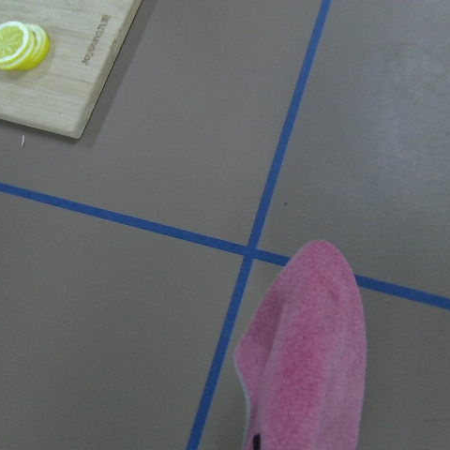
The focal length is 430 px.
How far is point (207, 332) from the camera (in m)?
0.410
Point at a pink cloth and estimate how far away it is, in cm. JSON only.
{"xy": [290, 410], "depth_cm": 15.9}
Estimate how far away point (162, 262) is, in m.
0.437
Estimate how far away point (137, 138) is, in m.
0.482
